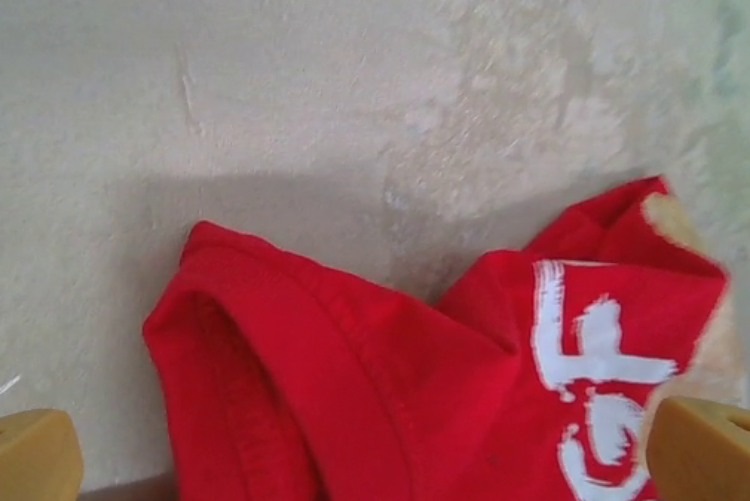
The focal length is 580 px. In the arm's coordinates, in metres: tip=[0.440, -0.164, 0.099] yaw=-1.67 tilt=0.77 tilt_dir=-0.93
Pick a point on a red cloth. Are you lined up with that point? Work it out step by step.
Red cloth: pixel (366, 431)
Spot straight below the gripper: (229, 368)
Offset right in the picture ≈ 0.031 m
Offset up in the picture ≈ -0.017 m
Picture right, in the arm's axes = (cos(yaw), sin(yaw)) = (cos(-1.67), sin(-1.67)) = (-0.099, -0.995)
Picture up, in the arm's axes = (-sin(yaw), cos(yaw)) = (0.995, -0.099)
Move = offset right * picture right + offset up * picture up = 0.031 * (-0.099, -0.995) + (-0.017) * (0.995, -0.099) = (-0.020, -0.029) m
Goal = tip + move = (0.440, -0.164) + (-0.020, -0.029) = (0.420, -0.193) m
Length of the move = sqrt((-0.020)^2 + (-0.029)^2) = 0.035 m
Lined up (within 0.02 m)? 0.035 >= 0.02, so no
